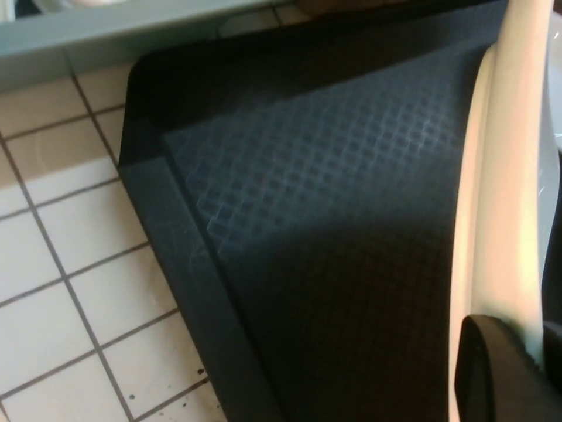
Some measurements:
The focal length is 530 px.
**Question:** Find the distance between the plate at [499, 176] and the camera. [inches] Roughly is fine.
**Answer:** Depth: 5 inches.

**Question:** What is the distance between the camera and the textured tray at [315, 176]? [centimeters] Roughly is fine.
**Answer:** I'd say 33 centimeters.

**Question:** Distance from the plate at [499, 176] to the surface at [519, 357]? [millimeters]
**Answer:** About 45 millimeters apart.

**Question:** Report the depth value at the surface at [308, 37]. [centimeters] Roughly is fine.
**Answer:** 35 centimeters, roughly.

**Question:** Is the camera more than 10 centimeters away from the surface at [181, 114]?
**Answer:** yep

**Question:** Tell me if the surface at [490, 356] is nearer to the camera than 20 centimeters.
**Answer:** yep

